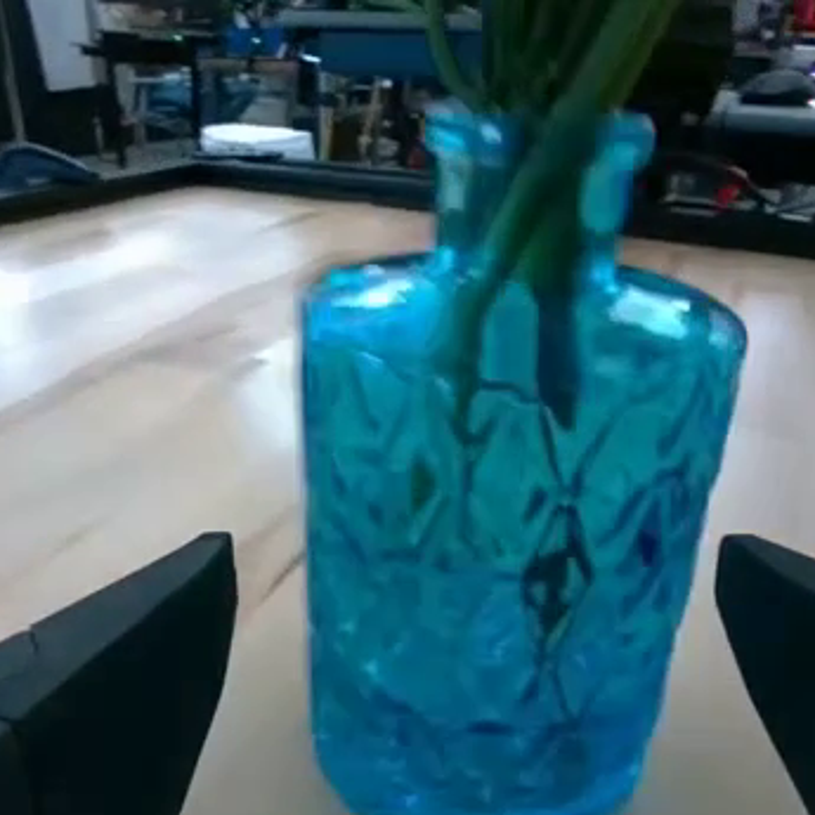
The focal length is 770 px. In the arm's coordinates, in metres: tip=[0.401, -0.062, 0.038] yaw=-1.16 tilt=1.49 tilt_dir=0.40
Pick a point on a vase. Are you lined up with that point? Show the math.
Vase: pixel (509, 506)
Going straight down, the gripper lands at: (483, 565)
Error right in the image ≈ 0.001 m
Error up in the image ≈ -0.008 m, ignoring height (the point only appears above the landing spot because of the viewpoint)
Image right, in the arm's axes = (cos(yaw), sin(yaw)) = (cos(-1.16), sin(-1.16)) = (0.399, -0.917)
Image up, in the arm's axes = (-sin(yaw), cos(yaw)) = (0.917, 0.399)
Move = error right * image right + error up * image up = 0.001 * (0.399, -0.917) + (-0.008) * (0.917, 0.399) = (-0.007, -0.004) m
New position = tip + move = (0.401, -0.062) + (-0.007, -0.004) = (0.394, -0.066) m
Length of the move = sqrt((-0.007)^2 + (-0.004)^2) = 0.008 m
Lined up (within 0.02 m)? 0.008 < 0.02, so yes
